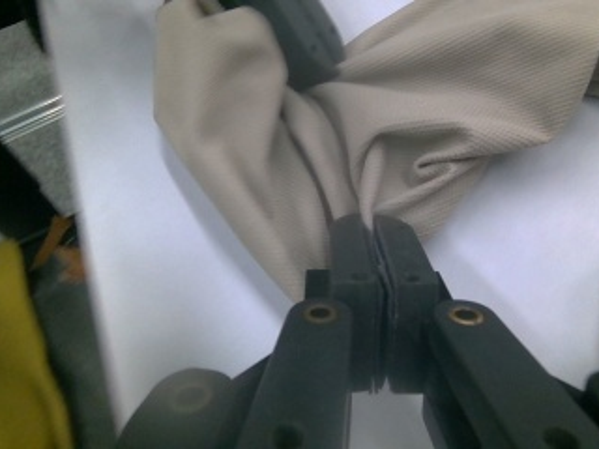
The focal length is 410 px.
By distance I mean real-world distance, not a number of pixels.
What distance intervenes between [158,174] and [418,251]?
0.327 feet

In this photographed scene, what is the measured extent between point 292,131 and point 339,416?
89 mm

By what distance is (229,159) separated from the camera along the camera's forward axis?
103 millimetres

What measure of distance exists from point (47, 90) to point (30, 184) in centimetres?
95.9

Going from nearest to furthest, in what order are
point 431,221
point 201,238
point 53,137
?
point 431,221 → point 201,238 → point 53,137

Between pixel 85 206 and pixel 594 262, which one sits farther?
pixel 85 206

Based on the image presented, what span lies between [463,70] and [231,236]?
8.3 centimetres

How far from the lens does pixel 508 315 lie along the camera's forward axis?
106 mm

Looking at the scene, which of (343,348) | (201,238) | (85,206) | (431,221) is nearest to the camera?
(343,348)

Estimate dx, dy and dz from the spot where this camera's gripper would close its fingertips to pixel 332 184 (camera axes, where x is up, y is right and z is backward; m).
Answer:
(0.018, -0.008, -0.001)

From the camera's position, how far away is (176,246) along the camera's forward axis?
0.130 meters

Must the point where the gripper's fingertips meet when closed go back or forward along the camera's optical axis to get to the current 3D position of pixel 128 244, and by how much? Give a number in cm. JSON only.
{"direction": "forward", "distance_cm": 3.0}

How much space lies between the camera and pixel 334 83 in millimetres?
125

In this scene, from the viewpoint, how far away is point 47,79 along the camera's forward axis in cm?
112.4

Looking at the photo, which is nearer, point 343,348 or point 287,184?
point 343,348

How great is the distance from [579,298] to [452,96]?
6.7cm

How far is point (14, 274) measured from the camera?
23.0cm

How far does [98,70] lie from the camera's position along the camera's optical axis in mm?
182

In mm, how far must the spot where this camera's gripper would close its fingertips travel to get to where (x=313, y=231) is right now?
15

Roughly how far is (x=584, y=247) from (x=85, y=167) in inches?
6.78

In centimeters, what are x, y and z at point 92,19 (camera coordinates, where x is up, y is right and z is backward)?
(9.8, -9.8, -20.0)

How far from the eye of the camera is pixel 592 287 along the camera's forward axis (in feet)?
0.343

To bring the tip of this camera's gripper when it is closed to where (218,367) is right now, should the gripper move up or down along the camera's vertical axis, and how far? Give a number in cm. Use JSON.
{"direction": "down", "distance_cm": 2.8}

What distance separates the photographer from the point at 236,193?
101 mm

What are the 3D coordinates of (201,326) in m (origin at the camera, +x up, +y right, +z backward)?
(-0.030, -0.029, -0.124)

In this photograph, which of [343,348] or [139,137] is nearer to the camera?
[343,348]

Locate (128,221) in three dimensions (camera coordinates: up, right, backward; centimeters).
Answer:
(0.1, -5.9, -14.5)
